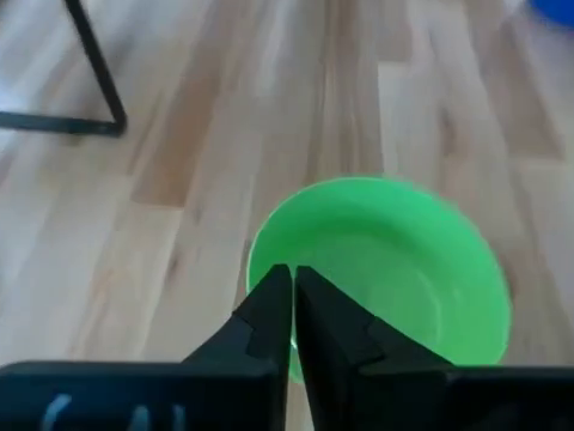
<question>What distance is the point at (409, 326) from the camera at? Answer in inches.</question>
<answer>The depth is 8.1 in.</answer>
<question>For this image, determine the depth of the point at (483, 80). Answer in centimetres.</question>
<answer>About 33.3 cm from the camera.</answer>
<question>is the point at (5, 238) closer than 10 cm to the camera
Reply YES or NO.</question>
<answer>NO</answer>
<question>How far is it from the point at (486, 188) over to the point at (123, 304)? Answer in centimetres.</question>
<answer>roughly 24.3 cm</answer>
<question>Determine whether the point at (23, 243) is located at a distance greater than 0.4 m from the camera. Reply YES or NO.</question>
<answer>NO</answer>
